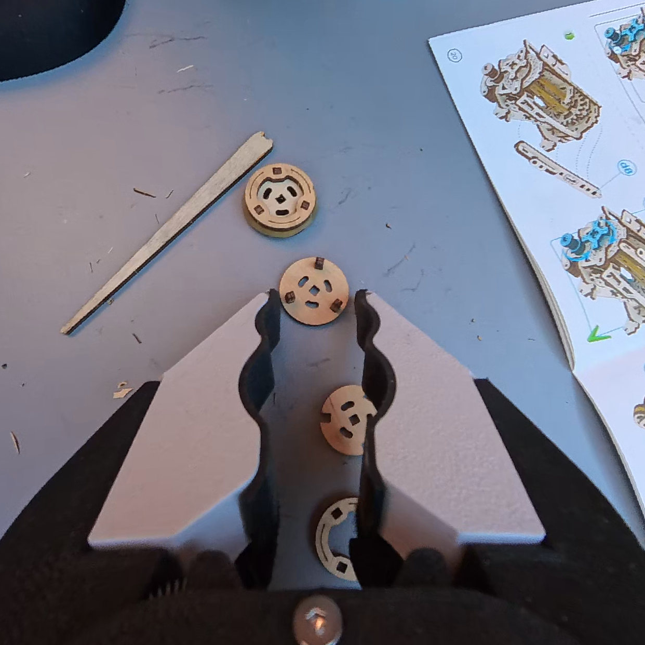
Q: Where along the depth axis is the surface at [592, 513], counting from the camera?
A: About 6.6 cm.
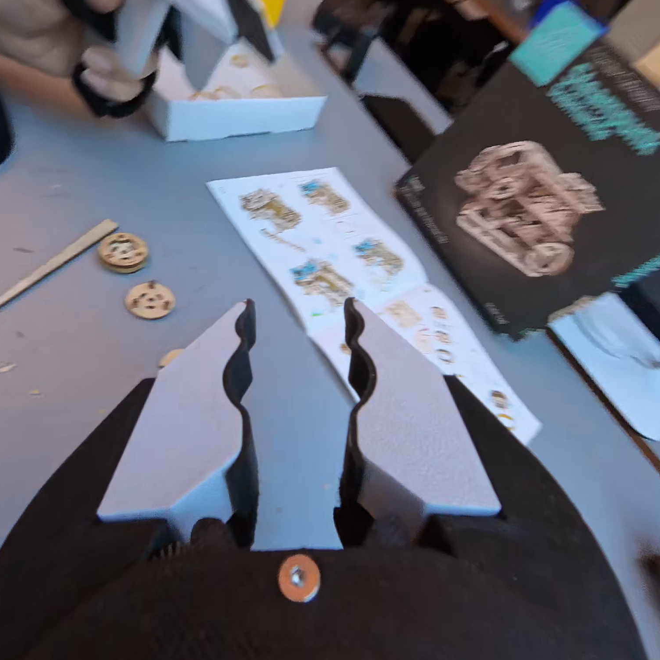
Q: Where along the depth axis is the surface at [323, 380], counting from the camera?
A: About 23.5 cm.
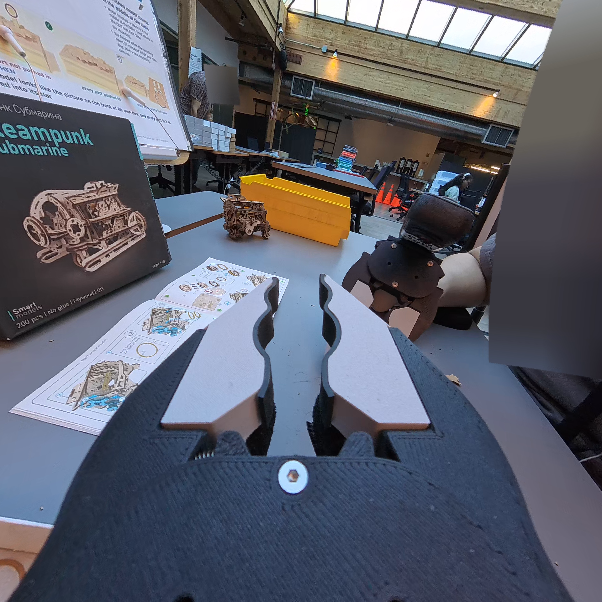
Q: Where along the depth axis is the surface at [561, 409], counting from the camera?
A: About 28.8 cm.
